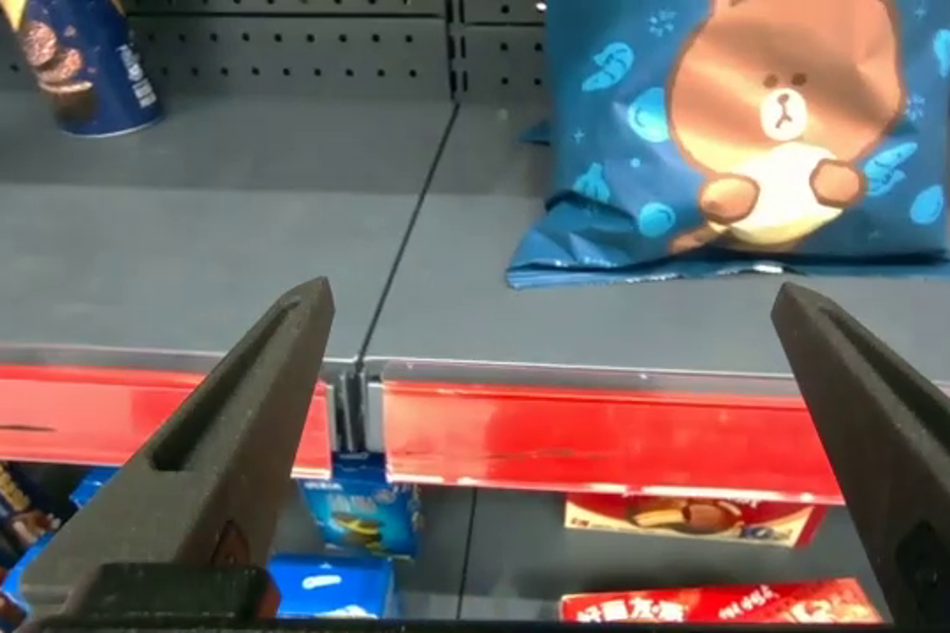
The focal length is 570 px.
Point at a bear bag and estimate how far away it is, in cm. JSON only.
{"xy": [766, 141], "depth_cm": 22.7}
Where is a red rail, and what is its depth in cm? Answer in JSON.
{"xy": [660, 431], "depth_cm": 21.3}
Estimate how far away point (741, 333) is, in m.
0.233
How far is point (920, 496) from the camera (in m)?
0.078
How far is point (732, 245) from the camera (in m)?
0.252
